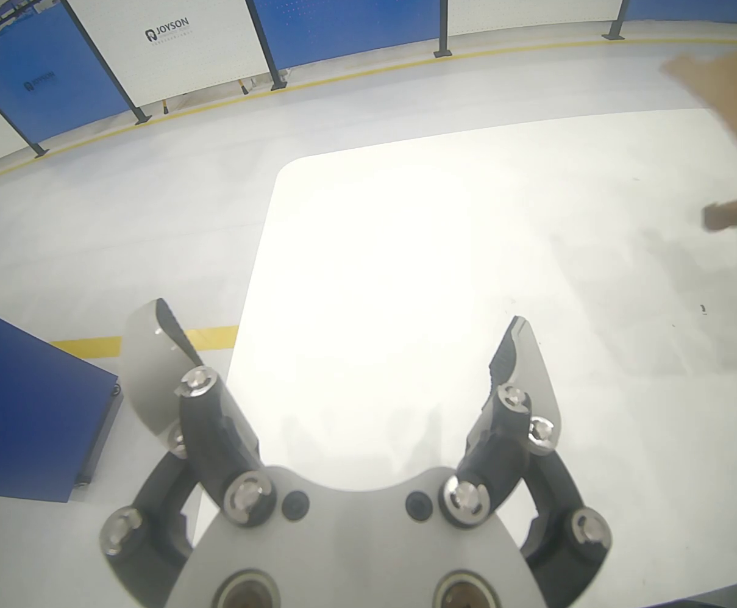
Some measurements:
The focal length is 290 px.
Compute the depth of the surface at (595,3) in camera coordinates. Round it. Tell me briefly.
Answer: Around 2.0 meters.
is the surface at (636,401) more distant from the lens than the surface at (352,46)
Return a boolean.
Answer: False
Which of the two, the surface at (644,144) or the surface at (189,139), is further from the camera? Answer in a sentence.
Answer: The surface at (189,139), it's more distant.
Compare the depth of the surface at (295,13) and the surface at (665,516). Which is farther? Answer in a sentence.
Answer: The surface at (295,13) is farther.
I'd like to know the distance between the surface at (295,13) and the surface at (189,139). Round it. Tell me briefly.
Answer: About 1.3 meters apart.
